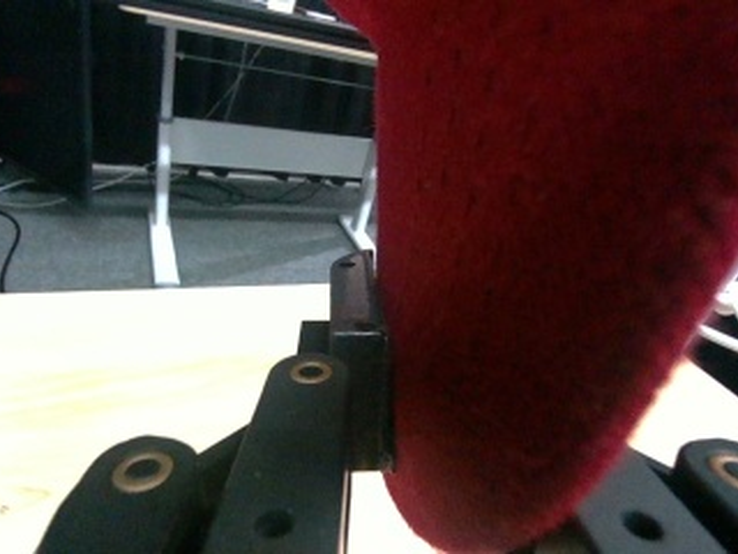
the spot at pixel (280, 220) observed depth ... 1.93 metres
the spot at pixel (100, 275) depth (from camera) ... 1.37 metres
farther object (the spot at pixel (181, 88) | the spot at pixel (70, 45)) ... the spot at pixel (181, 88)
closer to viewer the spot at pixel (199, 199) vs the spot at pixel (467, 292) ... the spot at pixel (467, 292)
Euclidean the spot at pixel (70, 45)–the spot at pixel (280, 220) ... 0.90 metres
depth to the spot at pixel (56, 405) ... 0.32 metres
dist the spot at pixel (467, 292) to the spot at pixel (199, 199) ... 1.97 metres
